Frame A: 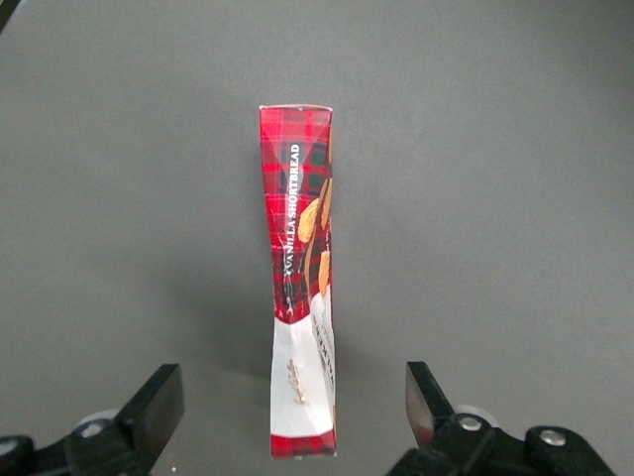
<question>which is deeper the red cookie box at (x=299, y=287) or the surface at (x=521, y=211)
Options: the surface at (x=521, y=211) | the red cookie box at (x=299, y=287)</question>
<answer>the surface at (x=521, y=211)</answer>
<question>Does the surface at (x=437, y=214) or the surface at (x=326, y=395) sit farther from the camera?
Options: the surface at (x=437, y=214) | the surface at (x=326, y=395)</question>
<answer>the surface at (x=437, y=214)</answer>
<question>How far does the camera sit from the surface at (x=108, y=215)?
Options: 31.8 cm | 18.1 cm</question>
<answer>31.8 cm</answer>
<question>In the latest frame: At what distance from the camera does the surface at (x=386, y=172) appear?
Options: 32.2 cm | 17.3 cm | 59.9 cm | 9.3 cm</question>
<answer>32.2 cm</answer>
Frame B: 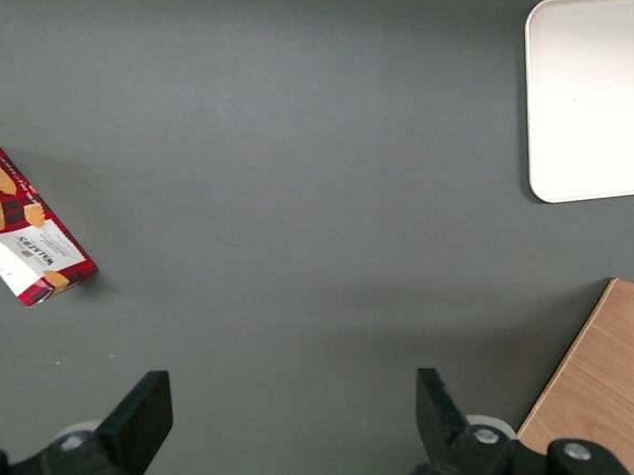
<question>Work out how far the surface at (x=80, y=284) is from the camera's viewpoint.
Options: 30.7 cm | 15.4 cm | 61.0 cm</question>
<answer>61.0 cm</answer>
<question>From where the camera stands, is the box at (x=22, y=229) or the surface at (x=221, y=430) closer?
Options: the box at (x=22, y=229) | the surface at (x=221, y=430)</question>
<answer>the box at (x=22, y=229)</answer>
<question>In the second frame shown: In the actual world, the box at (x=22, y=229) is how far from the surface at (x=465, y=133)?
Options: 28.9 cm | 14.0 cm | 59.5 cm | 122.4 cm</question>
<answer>59.5 cm</answer>
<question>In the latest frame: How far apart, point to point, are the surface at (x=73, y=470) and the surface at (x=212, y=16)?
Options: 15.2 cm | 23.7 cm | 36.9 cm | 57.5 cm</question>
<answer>57.5 cm</answer>
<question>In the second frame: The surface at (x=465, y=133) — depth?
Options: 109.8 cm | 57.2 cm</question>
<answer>57.2 cm</answer>
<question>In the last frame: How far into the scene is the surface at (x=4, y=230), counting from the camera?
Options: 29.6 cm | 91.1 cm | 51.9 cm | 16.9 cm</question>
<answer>51.9 cm</answer>
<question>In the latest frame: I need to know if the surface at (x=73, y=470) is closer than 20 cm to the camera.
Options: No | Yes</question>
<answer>Yes</answer>
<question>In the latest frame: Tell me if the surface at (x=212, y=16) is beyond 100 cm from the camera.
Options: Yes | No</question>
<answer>No</answer>
